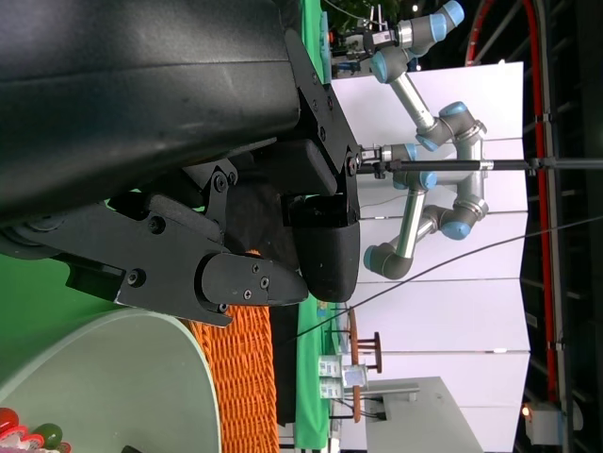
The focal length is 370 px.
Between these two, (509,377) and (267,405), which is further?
(509,377)

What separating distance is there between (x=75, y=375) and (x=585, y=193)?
487.8cm

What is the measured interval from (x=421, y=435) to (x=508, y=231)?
1.255 m

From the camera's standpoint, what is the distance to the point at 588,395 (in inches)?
154.43

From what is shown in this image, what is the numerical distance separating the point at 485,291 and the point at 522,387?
57.2cm

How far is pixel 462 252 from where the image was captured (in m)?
2.093

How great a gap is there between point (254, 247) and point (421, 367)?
5.358ft

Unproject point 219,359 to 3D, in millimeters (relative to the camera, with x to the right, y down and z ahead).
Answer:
(-93, 139, 390)

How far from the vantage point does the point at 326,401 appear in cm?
97.4

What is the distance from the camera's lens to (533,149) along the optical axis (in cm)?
484.3

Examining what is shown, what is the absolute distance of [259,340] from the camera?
40.9 centimetres

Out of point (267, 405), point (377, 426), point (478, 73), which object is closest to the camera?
point (267, 405)

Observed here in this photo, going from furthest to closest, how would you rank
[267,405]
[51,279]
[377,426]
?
[377,426] → [267,405] → [51,279]

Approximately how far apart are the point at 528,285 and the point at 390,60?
14.526 feet

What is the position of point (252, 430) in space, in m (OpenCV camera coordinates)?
(-0.061, 0.226, 0.407)

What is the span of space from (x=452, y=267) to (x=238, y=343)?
1.957 metres

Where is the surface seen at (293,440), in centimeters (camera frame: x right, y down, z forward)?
(-3.3, 52.6, 90.5)

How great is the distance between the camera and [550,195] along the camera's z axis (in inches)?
167.67

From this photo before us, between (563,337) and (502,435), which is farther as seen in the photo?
(563,337)

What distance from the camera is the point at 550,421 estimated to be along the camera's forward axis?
4.182 metres

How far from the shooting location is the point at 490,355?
2047 mm

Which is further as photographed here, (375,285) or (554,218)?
(554,218)

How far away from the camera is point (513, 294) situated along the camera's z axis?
2.077 m
